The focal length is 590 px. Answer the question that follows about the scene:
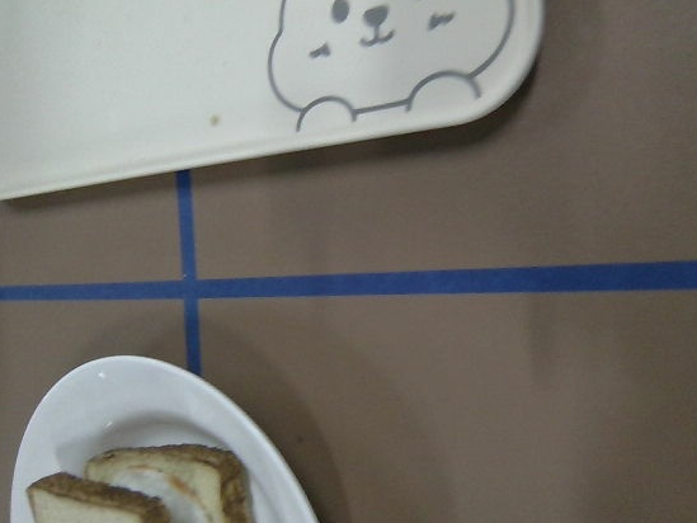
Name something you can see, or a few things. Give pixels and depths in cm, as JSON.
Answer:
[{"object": "plate", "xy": [131, 392], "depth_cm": 30.2}]

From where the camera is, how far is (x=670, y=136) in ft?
0.680

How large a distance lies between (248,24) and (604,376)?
230 mm

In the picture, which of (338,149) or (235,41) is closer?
(338,149)

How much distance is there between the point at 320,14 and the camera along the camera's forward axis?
27.3 centimetres

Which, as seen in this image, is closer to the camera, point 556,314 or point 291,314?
point 556,314

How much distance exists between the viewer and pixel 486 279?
0.786 ft

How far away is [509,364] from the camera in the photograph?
23.6 centimetres

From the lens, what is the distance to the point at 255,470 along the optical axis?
0.269 meters

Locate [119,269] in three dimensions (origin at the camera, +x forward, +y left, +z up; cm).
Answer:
(34.4, 13.4, -0.5)

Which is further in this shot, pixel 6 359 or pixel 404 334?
pixel 6 359

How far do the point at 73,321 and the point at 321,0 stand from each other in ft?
0.797

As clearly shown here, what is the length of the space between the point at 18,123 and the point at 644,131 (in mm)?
370

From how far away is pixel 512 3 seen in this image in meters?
0.228

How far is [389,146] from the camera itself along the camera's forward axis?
259 mm

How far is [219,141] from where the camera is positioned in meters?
0.303

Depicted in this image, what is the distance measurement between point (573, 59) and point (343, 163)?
0.342ft

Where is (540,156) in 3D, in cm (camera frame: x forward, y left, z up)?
(22.9, -7.4, 4.1)
